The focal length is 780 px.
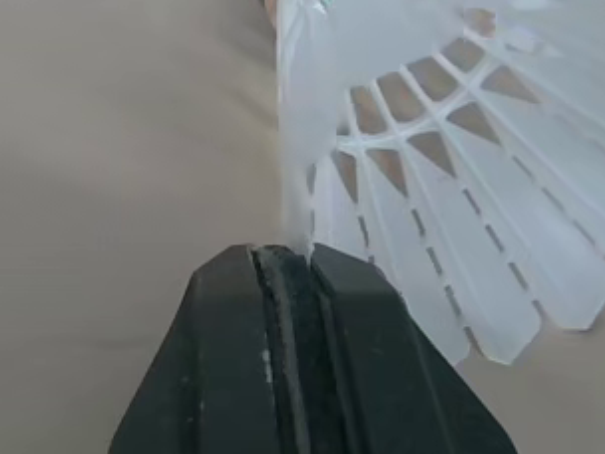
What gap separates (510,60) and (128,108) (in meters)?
0.059

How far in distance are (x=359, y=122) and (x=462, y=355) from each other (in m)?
0.039

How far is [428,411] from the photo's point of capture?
65mm

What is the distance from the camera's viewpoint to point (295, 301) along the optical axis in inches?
2.91

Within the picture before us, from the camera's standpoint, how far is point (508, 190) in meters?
0.123

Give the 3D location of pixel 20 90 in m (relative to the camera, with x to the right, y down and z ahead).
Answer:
(-0.042, -0.020, 0.111)

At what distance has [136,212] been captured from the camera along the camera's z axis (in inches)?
4.35

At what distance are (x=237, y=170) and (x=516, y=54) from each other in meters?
0.047

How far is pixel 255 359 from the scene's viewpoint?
0.067m

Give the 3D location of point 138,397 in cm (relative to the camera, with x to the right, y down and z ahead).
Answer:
(-1.4, 1.5, 6.7)

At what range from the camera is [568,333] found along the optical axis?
134mm

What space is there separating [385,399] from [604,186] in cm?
7.2

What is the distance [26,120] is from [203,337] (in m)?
0.057

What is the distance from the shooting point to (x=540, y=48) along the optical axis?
0.406ft

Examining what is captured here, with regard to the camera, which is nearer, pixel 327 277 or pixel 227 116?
pixel 327 277

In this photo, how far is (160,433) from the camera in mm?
64

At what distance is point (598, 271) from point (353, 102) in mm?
43

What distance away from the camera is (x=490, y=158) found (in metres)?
0.124

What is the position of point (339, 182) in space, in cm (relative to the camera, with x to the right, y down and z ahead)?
(0.5, -0.7, 11.9)

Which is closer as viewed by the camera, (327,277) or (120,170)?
(327,277)
